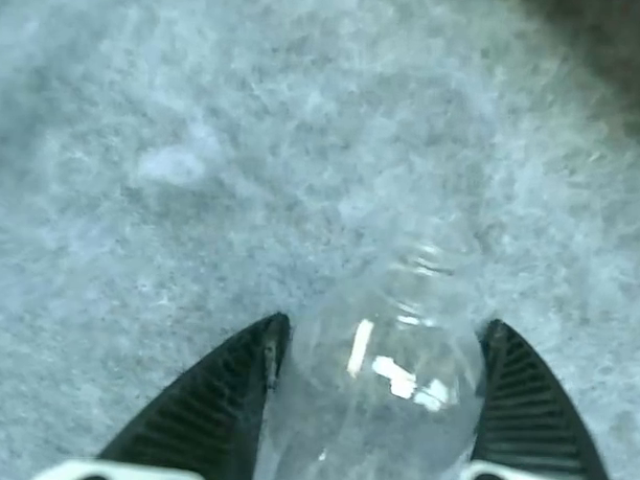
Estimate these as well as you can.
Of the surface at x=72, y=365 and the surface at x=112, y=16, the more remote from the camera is the surface at x=72, y=365.
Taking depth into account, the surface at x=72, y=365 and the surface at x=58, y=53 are 7.8 cm apart.
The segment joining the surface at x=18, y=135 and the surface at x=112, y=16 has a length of 3.4 cm.
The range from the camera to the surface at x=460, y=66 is 9.3 cm.
